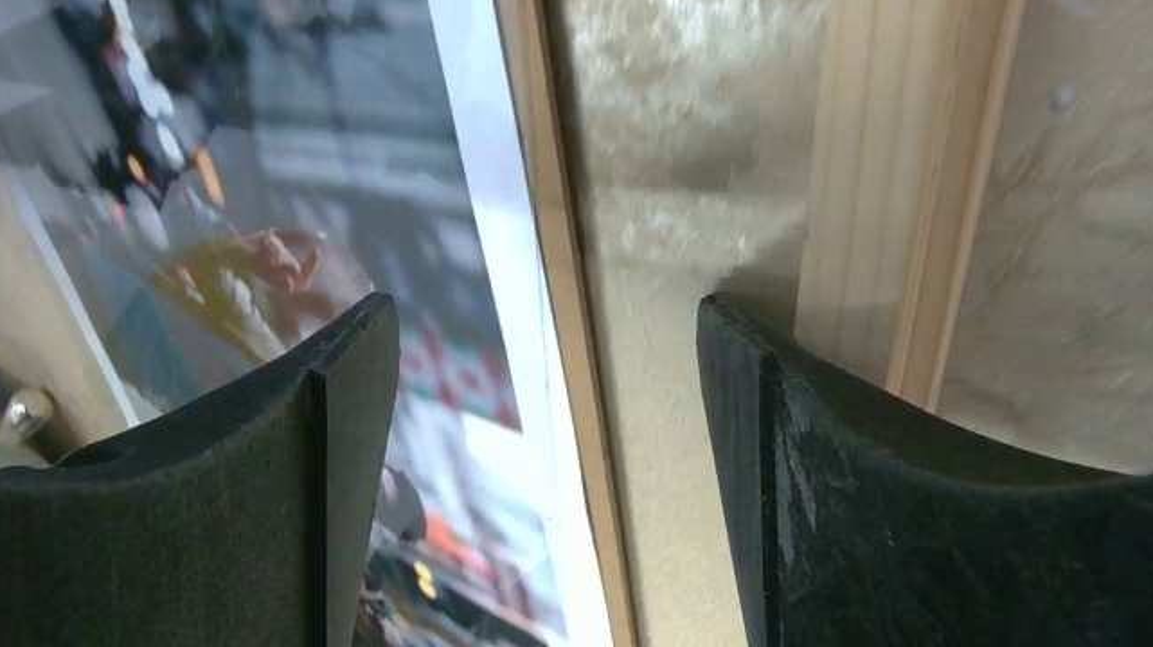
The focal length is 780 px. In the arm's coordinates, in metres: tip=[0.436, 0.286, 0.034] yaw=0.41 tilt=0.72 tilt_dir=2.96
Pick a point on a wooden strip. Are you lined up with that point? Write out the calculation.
Wooden strip: at (556, 211)
Spot straight below the gripper: (603, 265)
Offset right in the image ≈ -0.010 m
Offset up in the image ≈ 0.011 m
Image right, in the arm's axes = (cos(yaw), sin(yaw)) = (cos(0.41), sin(0.41)) = (0.917, 0.399)
Image up, in the arm's axes = (-sin(yaw), cos(yaw)) = (-0.399, 0.917)
Move = offset right × image right + offset up × image up = -0.010 × (0.917, 0.399) + 0.011 × (-0.399, 0.917) = (-0.014, 0.006) m
Goal = tip + move = (0.436, 0.286) + (-0.014, 0.006) = (0.422, 0.292) m
Distance to move = √((-0.014)² + 0.006²) = 0.015 m
Lined up (within 0.02 m)? 0.015 < 0.02, so yes
